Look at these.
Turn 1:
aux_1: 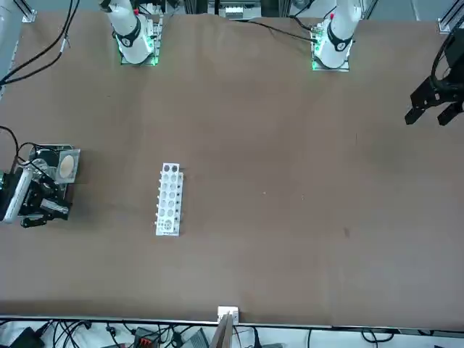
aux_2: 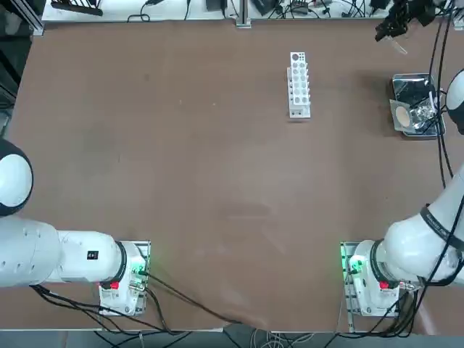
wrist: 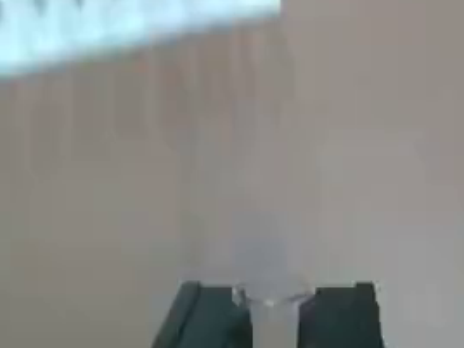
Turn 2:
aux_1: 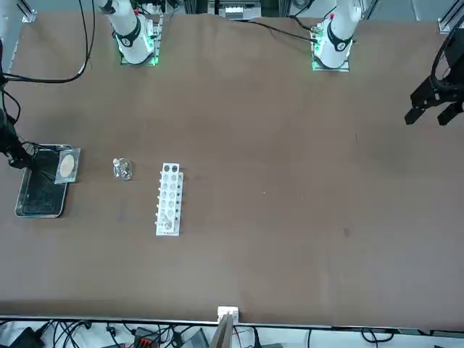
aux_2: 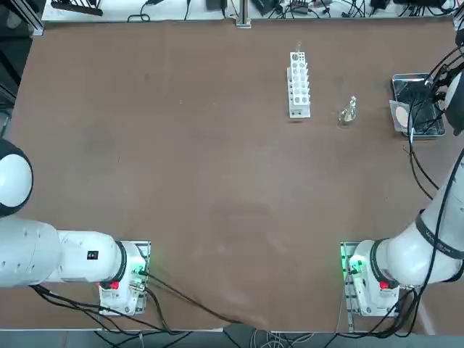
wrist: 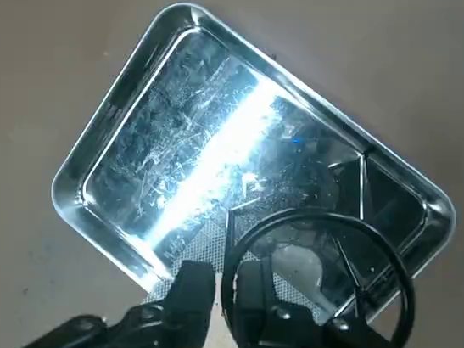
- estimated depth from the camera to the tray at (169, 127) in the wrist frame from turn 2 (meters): 0.27
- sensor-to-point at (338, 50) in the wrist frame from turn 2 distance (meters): 0.24
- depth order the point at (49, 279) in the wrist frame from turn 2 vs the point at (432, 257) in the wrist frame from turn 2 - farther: point at (49, 279) in the wrist frame from turn 2
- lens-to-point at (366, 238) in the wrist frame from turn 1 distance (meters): 0.39
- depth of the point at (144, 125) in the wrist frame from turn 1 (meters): 0.45
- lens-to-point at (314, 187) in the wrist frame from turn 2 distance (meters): 0.25
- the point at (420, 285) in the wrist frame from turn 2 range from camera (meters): 0.24
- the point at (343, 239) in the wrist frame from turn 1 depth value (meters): 0.40
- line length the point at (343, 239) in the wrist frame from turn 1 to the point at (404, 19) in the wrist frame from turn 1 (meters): 0.16
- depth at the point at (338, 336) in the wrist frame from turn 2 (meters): 0.09
